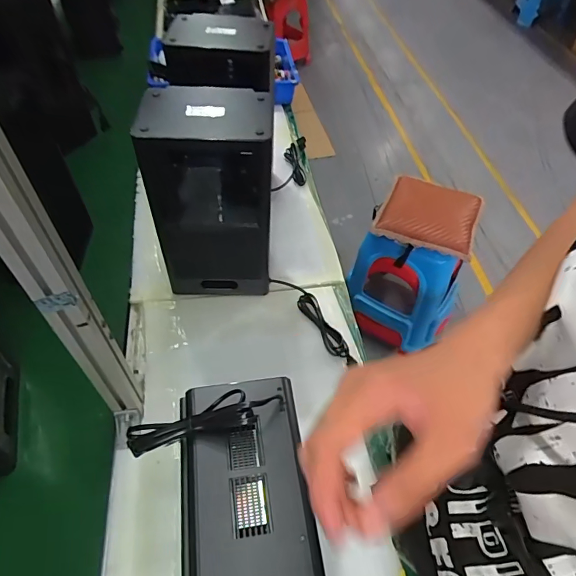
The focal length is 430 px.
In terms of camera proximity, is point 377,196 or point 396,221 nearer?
point 396,221

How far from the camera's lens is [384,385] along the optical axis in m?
0.232

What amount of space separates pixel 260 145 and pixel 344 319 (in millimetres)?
370

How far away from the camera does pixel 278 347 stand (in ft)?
2.617

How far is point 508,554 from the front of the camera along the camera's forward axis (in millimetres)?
321

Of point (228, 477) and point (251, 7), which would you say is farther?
point (251, 7)

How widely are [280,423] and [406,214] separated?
3.151 feet

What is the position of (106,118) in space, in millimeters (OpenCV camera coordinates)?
(-489, -459, 1158)

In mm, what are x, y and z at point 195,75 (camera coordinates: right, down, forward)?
(-181, -417, 841)

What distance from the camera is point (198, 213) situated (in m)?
0.696

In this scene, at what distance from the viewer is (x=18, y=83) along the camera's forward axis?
99.3 cm

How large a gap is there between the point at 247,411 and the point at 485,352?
11.27 inches

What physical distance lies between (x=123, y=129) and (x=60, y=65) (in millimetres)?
219

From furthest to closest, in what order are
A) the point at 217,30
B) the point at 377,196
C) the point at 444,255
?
the point at 377,196 > the point at 444,255 > the point at 217,30

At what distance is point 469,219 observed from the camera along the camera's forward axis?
1300mm

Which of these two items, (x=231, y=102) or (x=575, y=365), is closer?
(x=575, y=365)

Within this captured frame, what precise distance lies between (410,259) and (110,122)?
946 millimetres

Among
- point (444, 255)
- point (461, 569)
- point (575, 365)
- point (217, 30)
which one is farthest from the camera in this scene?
point (444, 255)

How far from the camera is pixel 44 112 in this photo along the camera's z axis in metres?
1.085

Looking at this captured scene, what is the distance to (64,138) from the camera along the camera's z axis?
44.99 inches

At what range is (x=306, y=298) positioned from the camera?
2.799ft

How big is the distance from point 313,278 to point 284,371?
229mm

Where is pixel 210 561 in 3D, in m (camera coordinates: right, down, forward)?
(-0.076, 0.270, 0.423)
